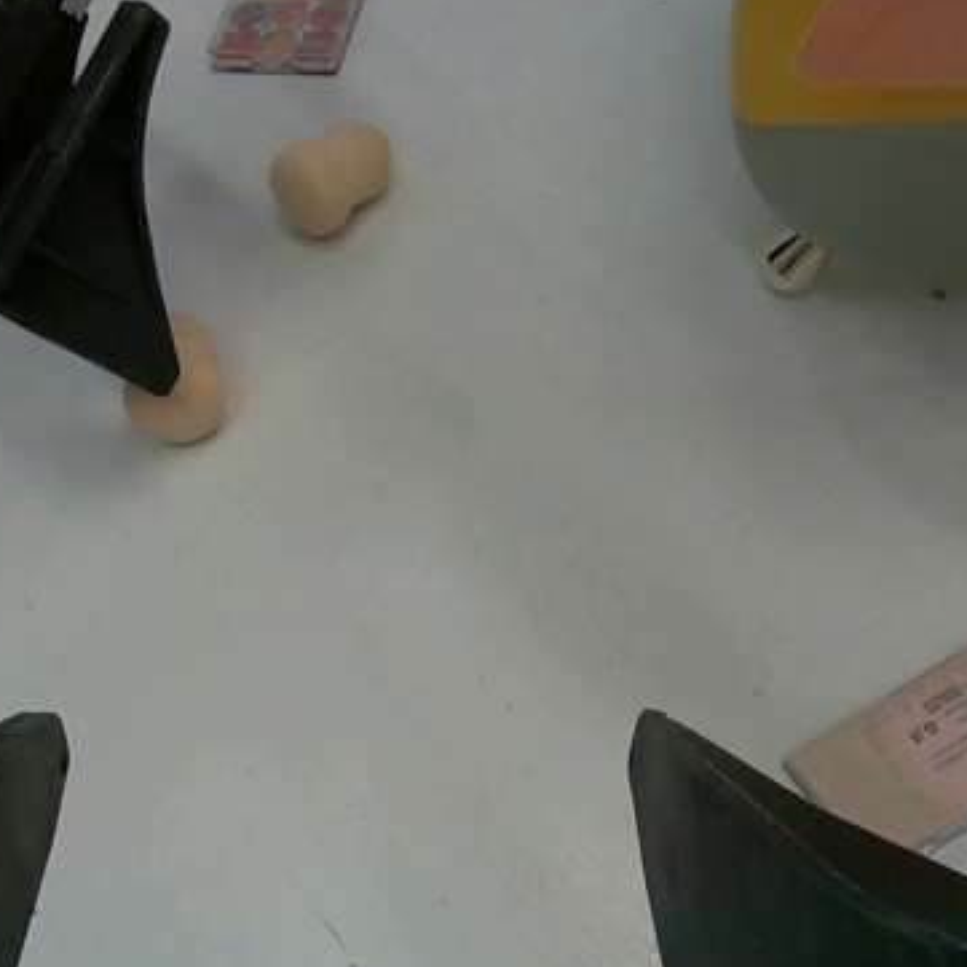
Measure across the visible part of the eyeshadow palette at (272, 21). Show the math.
Real span ≈ 6.9 cm
Endpoints: (220, 21), (354, 21)
Apparent span = 354 − 220 = 134 px
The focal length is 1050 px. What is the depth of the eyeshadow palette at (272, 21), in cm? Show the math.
Distance from the camera = focal length × real span ÷ apparent span = 1050 × 6.9 ÷ 134 = 54.1 cm
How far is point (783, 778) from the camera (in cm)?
33.3
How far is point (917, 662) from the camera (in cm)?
34.1
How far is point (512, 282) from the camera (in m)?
0.43
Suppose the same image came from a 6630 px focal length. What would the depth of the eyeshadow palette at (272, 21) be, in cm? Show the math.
Distance from the camera = focal length × real span ÷ apparent span = 6630 × 6.9 ÷ 134 = 341.4 cm
